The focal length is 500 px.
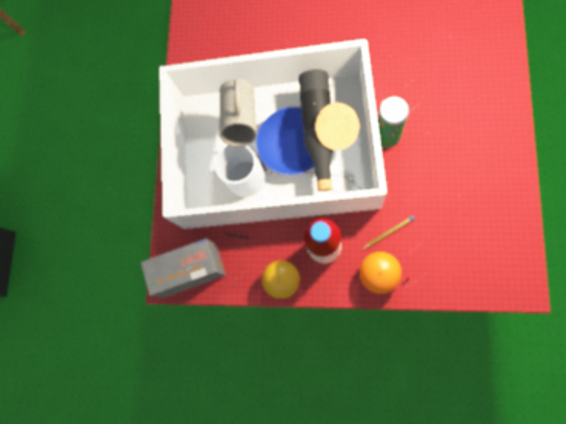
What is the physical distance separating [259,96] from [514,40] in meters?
0.540

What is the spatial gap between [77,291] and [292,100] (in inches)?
50.57

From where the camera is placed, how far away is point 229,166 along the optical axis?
39.72 inches

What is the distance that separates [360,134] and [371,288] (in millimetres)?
317

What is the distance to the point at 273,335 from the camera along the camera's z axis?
1778 mm

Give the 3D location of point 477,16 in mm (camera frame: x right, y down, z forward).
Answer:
(409, -412, 1044)

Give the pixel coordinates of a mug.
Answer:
[237,112]

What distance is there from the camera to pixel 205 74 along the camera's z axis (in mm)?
994

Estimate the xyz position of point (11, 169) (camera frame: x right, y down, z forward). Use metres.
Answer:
(-1.110, -0.173, 2.044)

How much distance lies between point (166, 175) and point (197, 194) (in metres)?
0.120

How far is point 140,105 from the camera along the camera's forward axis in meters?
2.037

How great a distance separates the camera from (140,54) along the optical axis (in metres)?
2.088

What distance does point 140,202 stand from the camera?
1.947 metres

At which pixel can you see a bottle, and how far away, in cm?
[323,241], 81.4 cm

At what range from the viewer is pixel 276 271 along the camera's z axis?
91.6 cm

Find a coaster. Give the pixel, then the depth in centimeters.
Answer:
[337,126], 92.3 centimeters

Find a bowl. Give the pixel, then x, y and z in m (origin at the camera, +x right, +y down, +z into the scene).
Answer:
(283, 142), at (0.002, -0.144, 1.028)

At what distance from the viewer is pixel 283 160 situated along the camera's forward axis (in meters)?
1.019
